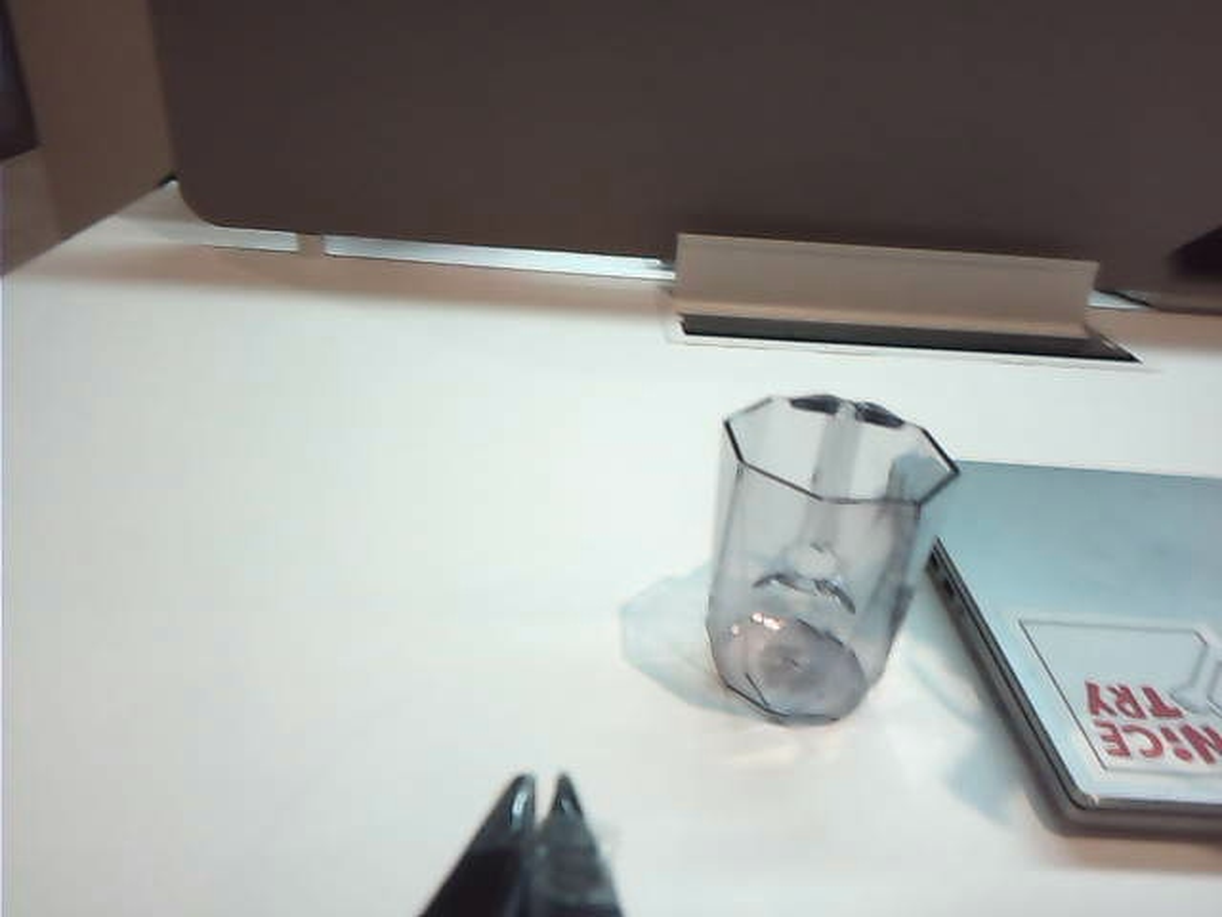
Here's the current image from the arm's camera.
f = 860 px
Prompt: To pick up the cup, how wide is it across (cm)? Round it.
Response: approximately 7 cm

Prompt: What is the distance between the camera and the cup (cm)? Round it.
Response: approximately 29 cm

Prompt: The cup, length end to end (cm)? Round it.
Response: approximately 12 cm

